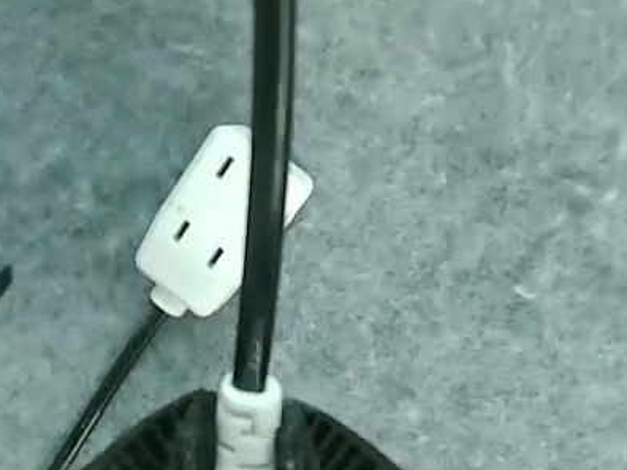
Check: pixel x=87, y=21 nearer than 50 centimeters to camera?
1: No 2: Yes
2

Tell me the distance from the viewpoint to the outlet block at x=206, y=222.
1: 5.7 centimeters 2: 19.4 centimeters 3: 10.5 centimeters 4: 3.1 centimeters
2

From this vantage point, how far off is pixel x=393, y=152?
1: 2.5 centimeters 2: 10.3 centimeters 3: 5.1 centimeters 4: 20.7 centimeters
4

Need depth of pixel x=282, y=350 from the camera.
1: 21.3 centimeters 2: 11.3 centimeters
1

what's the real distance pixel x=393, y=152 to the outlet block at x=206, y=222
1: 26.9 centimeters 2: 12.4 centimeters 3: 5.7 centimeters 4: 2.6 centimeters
3

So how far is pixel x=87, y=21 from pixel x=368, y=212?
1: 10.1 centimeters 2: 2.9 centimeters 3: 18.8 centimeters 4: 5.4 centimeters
1

